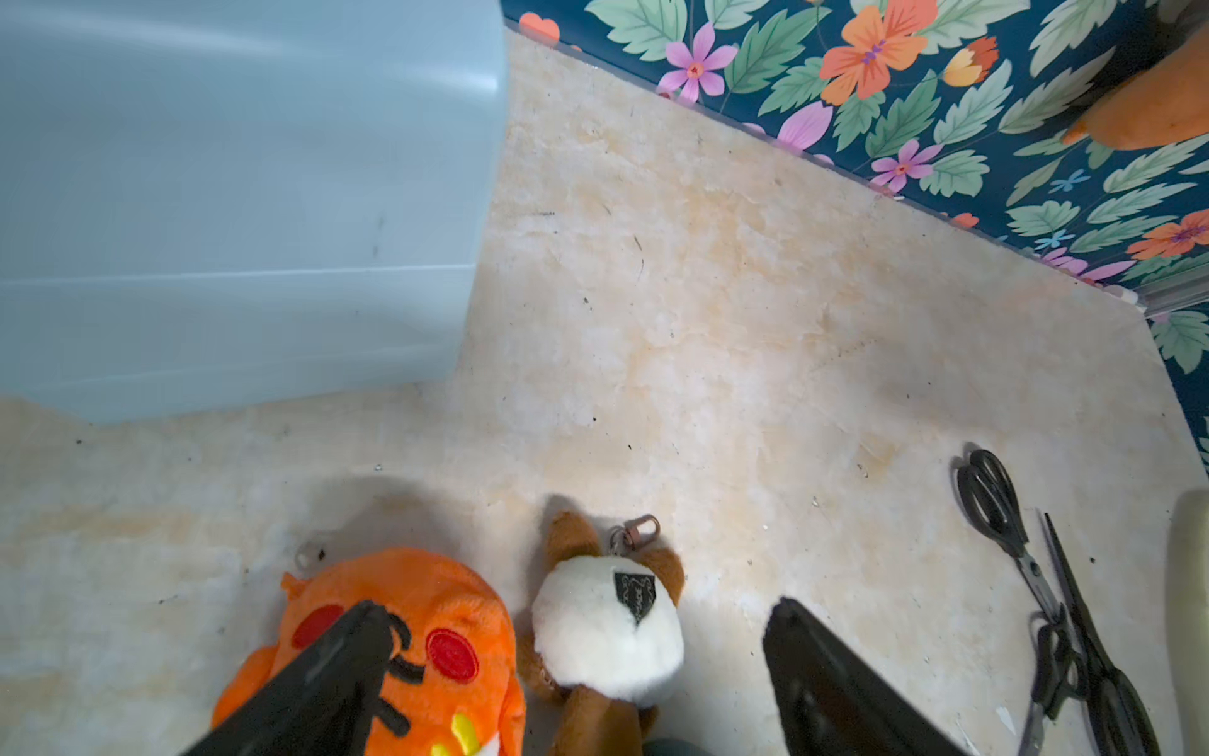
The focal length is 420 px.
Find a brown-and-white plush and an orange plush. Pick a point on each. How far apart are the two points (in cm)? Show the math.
Brown-and-white plush: at (602, 649), depth ≈ 17.1 cm
Orange plush: at (451, 686), depth ≈ 13.4 cm
Gap across the image ≈ 5.1 cm
Depth gap = 17.1 − 13.4 = 3.7 cm
Distance = √(gap across the image² + depth gap²) = √(5.1² + 3.7²) = 6.3 cm
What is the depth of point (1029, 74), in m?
0.356
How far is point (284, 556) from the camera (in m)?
0.175
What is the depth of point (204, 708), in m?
0.155
